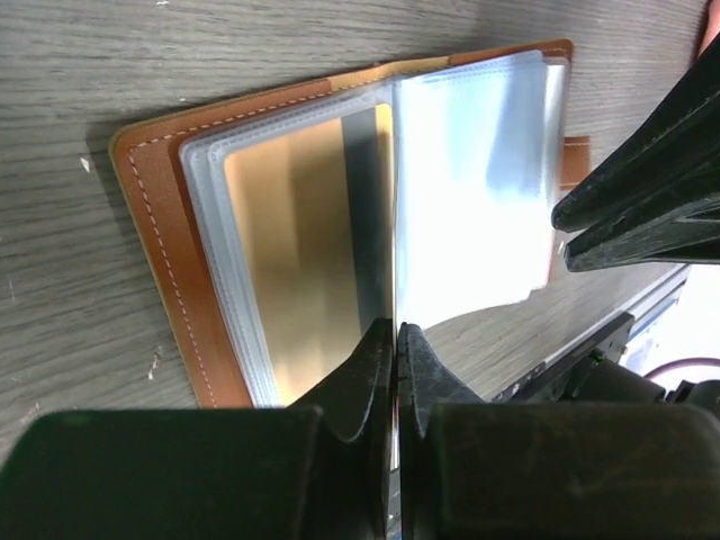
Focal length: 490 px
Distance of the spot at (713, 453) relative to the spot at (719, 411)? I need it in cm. ~35.4 centimetres
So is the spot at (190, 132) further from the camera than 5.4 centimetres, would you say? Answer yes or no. yes
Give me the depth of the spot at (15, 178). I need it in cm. 9.9 centimetres.
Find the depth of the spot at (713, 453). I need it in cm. About 3.0 centimetres.
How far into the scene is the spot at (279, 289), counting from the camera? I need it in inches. About 5.3 inches.
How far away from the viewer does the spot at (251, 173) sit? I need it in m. About 0.116 metres.
